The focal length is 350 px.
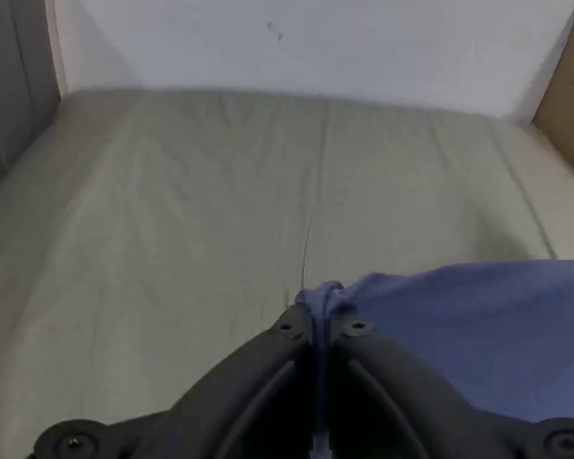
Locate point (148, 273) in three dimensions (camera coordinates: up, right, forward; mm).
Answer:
(-67, -197, 476)

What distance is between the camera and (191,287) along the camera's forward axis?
0.471 metres

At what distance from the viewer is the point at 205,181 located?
0.611 meters

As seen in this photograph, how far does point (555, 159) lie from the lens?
2.652ft

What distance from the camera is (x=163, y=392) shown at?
372 mm

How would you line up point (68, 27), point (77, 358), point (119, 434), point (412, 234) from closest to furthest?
1. point (119, 434)
2. point (77, 358)
3. point (412, 234)
4. point (68, 27)

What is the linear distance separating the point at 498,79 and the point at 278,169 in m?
0.773

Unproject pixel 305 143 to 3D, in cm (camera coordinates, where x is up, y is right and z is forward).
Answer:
(18.2, 3.9, 71.9)

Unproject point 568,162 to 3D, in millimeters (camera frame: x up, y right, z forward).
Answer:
(167, 856, 813)

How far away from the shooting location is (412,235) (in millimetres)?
570

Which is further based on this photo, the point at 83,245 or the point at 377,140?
the point at 377,140

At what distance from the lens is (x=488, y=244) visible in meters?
0.565

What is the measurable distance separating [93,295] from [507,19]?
1.144m

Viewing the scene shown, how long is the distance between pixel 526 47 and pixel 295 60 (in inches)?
28.14

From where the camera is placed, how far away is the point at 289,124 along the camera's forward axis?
30.08 inches

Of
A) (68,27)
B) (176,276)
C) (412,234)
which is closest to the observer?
(176,276)

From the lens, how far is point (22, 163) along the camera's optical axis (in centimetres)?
59.2

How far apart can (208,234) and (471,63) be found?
856 mm

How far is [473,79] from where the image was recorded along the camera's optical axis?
0.862m

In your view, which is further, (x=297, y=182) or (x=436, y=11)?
(x=436, y=11)

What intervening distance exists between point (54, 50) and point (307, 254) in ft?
2.666

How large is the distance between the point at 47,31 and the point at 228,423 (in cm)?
95.3
